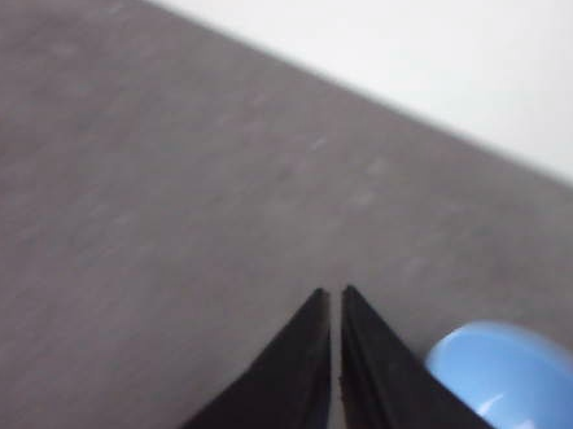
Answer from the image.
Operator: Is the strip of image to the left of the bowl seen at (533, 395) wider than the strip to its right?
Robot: yes
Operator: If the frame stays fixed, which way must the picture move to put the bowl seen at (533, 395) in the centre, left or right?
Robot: left
